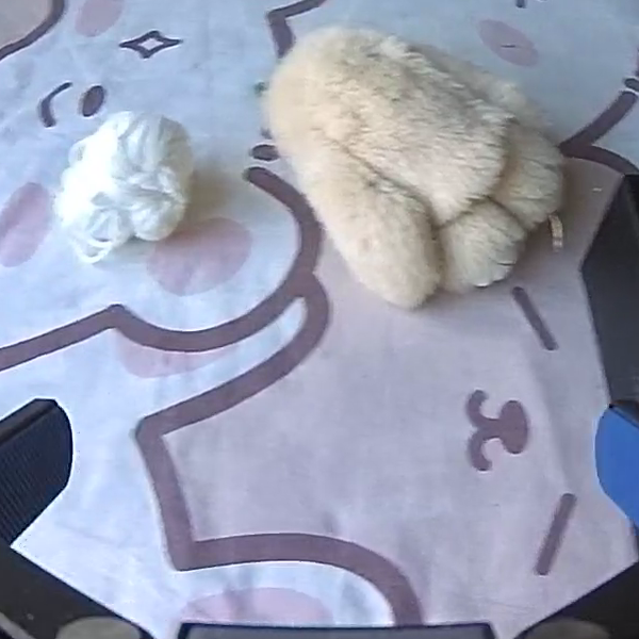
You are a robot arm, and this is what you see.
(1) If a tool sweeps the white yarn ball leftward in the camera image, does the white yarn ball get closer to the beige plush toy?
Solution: no
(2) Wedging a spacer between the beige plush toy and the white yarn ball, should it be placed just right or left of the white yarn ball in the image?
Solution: right
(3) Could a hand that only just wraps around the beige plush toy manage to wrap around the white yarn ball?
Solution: yes
